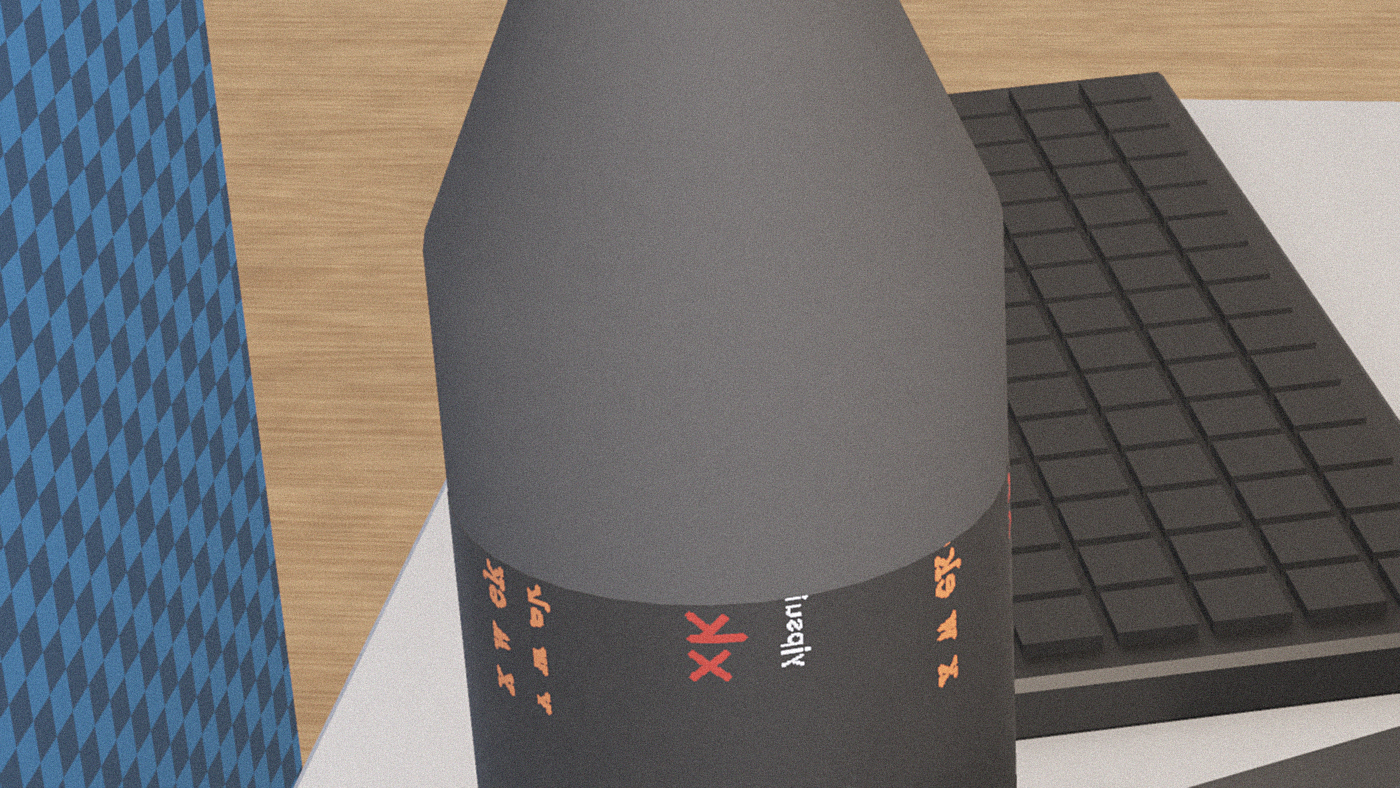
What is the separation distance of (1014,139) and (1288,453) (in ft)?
0.604

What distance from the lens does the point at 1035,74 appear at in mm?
3148

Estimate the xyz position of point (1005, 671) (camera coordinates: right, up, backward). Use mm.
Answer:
(42, -38, -485)

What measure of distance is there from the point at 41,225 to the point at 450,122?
7.319 feet

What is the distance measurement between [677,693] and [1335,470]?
1.073ft

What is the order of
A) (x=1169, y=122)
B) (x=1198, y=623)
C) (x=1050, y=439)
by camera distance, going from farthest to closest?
(x=1169, y=122)
(x=1050, y=439)
(x=1198, y=623)

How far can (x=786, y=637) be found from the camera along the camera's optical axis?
0.452m

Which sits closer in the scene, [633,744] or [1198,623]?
[633,744]

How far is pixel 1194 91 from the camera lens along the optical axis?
3092 millimetres

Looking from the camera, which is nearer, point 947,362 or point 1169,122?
point 947,362

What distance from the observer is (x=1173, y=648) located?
0.695 meters

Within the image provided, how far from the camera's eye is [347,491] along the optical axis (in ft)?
8.282

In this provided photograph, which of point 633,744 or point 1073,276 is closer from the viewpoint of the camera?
point 633,744

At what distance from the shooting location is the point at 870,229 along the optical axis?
43.8cm

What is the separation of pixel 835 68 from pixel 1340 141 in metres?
0.534

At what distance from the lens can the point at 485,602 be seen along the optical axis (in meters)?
0.471

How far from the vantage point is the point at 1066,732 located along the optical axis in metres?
0.693

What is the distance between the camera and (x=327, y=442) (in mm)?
2594

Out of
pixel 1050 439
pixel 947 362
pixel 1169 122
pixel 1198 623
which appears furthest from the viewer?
pixel 1169 122

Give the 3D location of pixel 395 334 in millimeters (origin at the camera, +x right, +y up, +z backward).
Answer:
(-235, 46, -2750)

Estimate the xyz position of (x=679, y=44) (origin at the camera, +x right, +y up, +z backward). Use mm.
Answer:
(-2, 42, -431)

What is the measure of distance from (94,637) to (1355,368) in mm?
353

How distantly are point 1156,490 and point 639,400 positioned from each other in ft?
1.076
